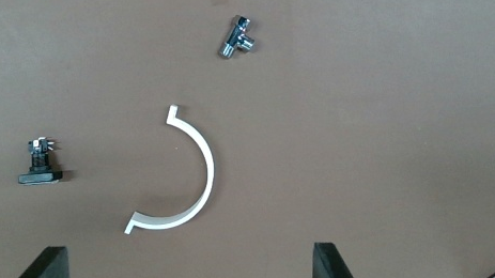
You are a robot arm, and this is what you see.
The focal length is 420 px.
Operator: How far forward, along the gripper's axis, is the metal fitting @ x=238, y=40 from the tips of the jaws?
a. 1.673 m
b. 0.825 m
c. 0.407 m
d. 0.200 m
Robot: c
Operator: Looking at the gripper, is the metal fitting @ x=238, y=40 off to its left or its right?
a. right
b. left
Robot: a
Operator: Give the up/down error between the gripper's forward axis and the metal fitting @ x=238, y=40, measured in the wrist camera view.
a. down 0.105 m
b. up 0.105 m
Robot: b
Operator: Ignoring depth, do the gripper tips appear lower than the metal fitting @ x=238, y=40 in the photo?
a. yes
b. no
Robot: a
